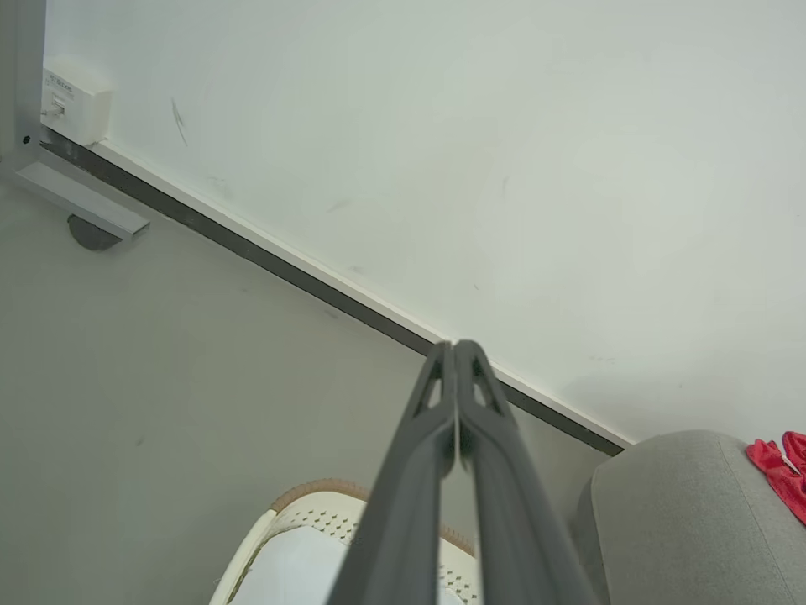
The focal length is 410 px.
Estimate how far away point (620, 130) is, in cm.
56.4
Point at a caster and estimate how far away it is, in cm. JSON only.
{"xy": [92, 238], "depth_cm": 56.6}
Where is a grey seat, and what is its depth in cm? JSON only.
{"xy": [689, 532], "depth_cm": 51.7}
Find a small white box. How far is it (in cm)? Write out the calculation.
Pixel: (77, 93)
Endpoints: (71, 139), (80, 65)
Apparent size = sqrt((80 - 71)^2 + (139 - 65)^2) = 75 px
True size: about 10.6 cm
Depth = focal length * true size / apparent size = 410 * 10.6 / 75 = 57.9 cm
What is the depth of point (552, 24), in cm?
49.9
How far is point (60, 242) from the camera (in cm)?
55.8
